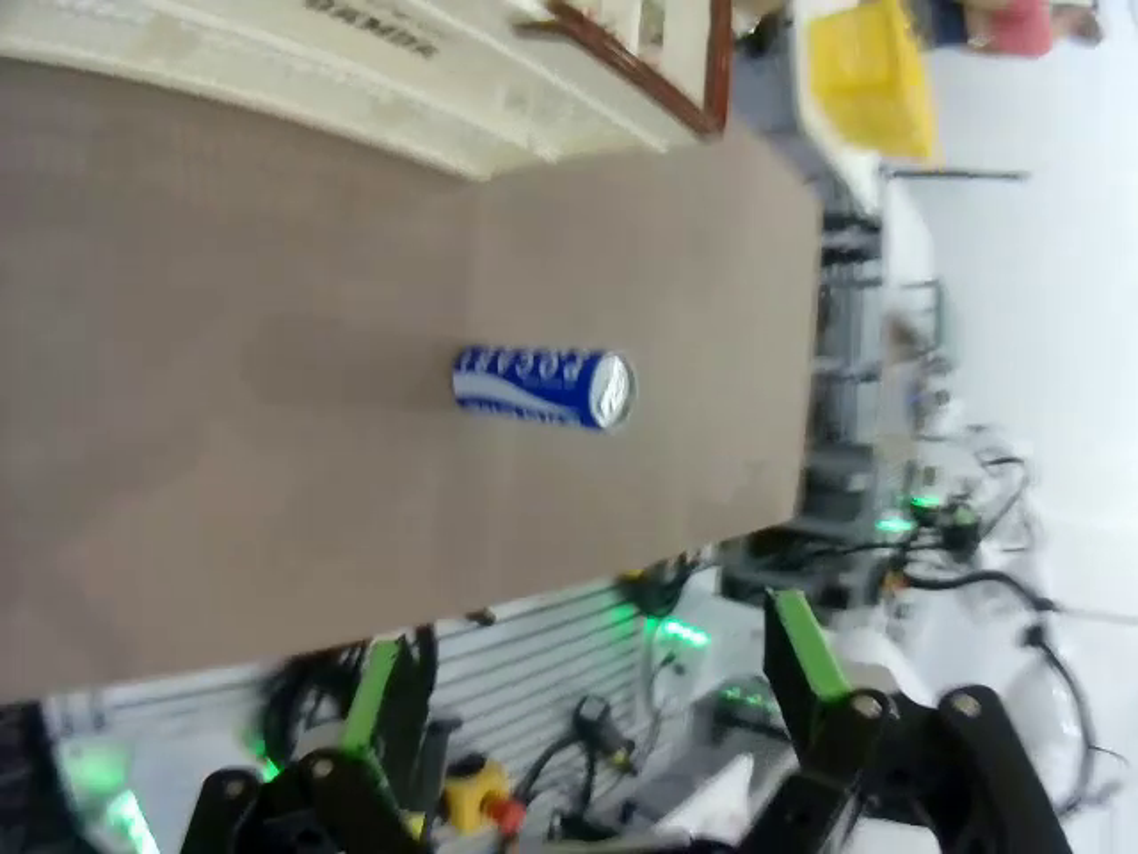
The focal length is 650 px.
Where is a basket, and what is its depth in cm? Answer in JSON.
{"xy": [863, 48], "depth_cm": 95.4}
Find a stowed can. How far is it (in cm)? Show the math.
Location: (530, 383)
Opposite edges: (539, 421), (546, 350)
Size in the image = sqrt((546 - 539)**2 + (421 - 350)**2) = 71 px
True size ~ 4.6 cm
Distance from the camera = focal length * true size / size in the image = 650 * 4.6 / 71 = 42.1 cm
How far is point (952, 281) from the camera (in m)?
3.81
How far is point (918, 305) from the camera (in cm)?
252.6
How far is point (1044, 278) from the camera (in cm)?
340.6
